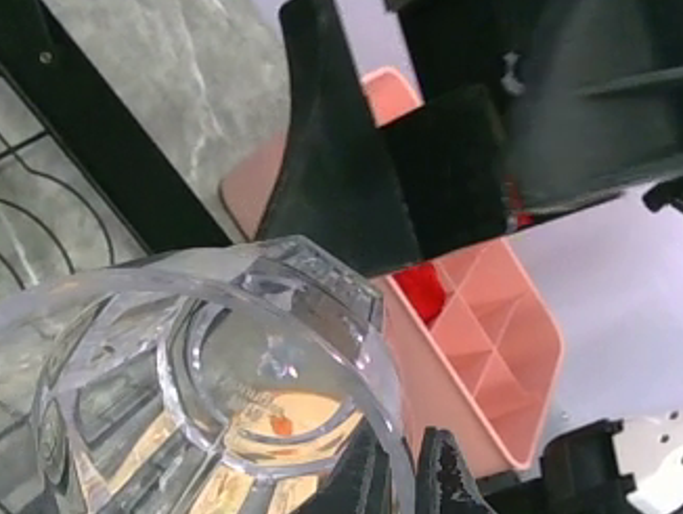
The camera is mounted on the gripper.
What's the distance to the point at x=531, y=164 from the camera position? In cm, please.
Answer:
Roughly 17 cm from the viewpoint.
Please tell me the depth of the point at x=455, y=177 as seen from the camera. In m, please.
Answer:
Close to 0.27 m.
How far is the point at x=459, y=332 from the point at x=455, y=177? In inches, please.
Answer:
Best guess: 16 in.
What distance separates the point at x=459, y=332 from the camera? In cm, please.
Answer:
Somewhere near 68 cm.
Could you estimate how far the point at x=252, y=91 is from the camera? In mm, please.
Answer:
Roughly 703 mm from the viewpoint.
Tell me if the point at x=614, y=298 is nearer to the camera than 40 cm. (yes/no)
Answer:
no
